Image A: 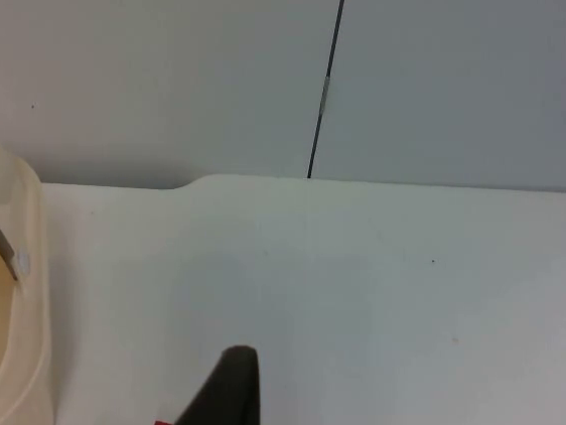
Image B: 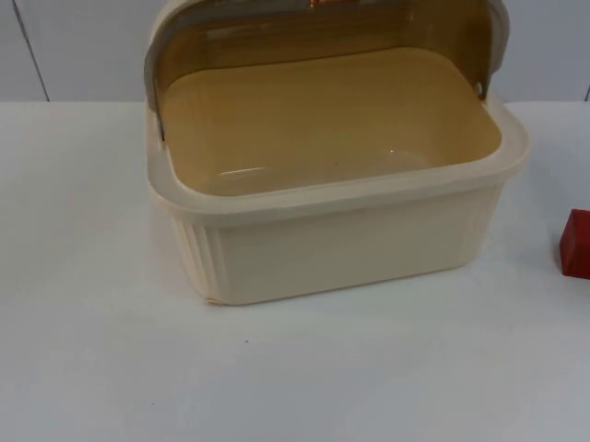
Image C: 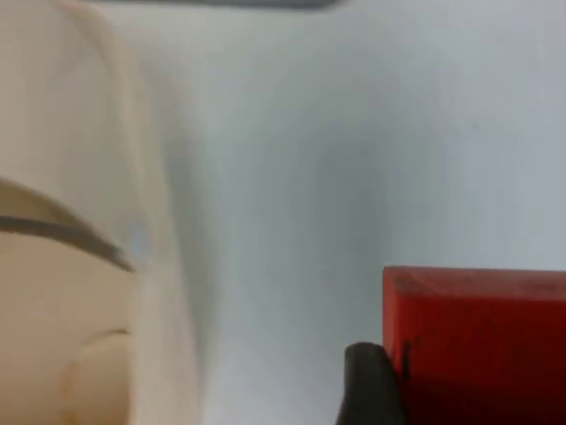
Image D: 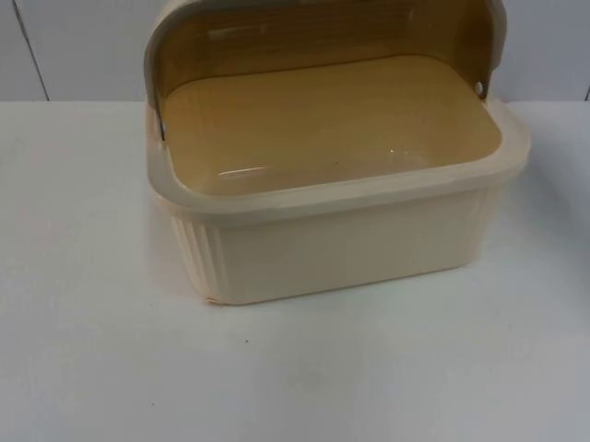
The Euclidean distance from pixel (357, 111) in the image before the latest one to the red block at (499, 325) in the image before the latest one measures 13.2 inches.
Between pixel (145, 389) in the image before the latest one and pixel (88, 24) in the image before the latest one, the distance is 6.2 inches.
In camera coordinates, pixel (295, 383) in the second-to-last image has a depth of 14.8 inches.
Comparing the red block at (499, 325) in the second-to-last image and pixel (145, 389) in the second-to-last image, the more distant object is pixel (145, 389) in the second-to-last image.
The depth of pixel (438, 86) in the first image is 24.1 inches.
